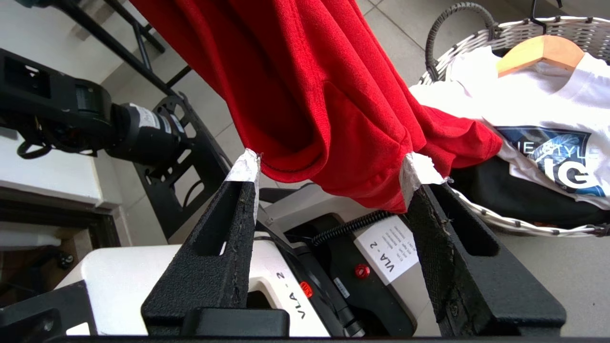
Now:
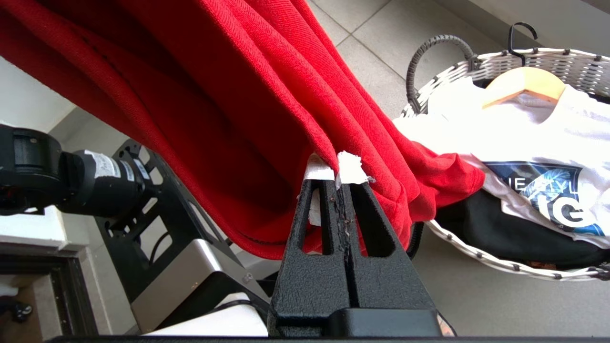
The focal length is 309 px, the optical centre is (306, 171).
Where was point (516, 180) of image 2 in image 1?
[525, 144]
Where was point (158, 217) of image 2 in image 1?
[191, 167]
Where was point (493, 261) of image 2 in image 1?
[496, 217]
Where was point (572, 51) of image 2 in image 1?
[594, 19]
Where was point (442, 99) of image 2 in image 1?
[459, 67]
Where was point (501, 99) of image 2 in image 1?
[517, 67]
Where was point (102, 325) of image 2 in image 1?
hidden
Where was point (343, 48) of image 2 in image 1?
[367, 20]
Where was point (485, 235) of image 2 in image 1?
[492, 195]
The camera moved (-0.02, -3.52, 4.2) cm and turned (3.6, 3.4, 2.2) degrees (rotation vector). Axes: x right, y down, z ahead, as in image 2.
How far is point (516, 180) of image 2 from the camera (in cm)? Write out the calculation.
Match in image 1: (525, 144)
Lens distortion: small
Without the rotation = (525, 144) rotated by (-3.6, -3.4, -2.2) degrees = (497, 156)
Shift in y = 156 - 180 = -24 px
Pixels from centre = 156 - 171 = -15 px
Depth = (focal length × move down - pixels from centre × move ahead) / shift = (309 × (-3.52) - (-15) × 4.2) / (-24) = (-1087.68 - (-63)) / (-24) = -1024.68 / (-24) = 42.7 cm
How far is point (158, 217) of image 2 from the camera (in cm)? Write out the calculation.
Match in image 1: (191, 167)
Lens distortion: small
Without the rotation = (191, 167) rotated by (-3.6, -3.4, -2.2) degrees = (170, 191)
Shift in y = 191 - 217 = -26 px
Pixels from centre = 191 - 171 = 20 px
Depth = (focal length × move down - pixels from centre × move ahead) / shift = (309 × (-3.52) - 20 × 4.2) / (-26) = (-1087.68 - 84) / (-26) = -1171.68 / (-26) = 45.1 cm
